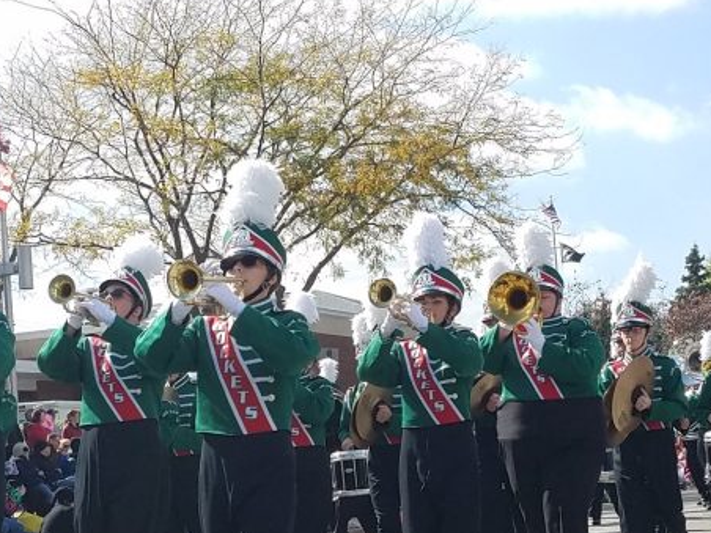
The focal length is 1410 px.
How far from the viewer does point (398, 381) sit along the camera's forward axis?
829cm

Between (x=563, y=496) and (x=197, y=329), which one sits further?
(x=563, y=496)

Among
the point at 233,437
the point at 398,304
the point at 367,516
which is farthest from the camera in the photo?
the point at 367,516

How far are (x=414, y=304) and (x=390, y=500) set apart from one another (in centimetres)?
492

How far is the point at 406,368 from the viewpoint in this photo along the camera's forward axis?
823 centimetres

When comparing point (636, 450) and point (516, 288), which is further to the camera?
point (636, 450)

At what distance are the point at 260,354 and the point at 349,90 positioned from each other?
19154 mm

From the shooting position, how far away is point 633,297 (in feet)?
36.3

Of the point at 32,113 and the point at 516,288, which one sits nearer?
the point at 516,288

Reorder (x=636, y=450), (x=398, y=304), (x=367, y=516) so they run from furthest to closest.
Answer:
1. (x=367, y=516)
2. (x=636, y=450)
3. (x=398, y=304)

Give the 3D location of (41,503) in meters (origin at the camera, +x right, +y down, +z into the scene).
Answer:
(-3.63, 2.74, 16.09)

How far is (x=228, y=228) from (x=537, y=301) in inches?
93.6

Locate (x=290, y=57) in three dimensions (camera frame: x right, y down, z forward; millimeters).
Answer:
(-1126, -3587, 24354)

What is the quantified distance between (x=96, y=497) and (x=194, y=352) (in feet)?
5.44

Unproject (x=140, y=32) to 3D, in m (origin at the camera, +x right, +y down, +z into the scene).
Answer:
(-3.66, -3.99, 24.13)

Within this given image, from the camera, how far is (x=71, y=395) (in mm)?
45198

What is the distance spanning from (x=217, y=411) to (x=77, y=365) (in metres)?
2.21

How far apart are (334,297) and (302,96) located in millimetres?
30065

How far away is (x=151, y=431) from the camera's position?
7.95m

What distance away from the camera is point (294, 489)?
6.11 meters

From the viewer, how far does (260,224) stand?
6420 mm

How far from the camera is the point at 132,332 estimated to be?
738 centimetres

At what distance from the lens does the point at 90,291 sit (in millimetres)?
8121
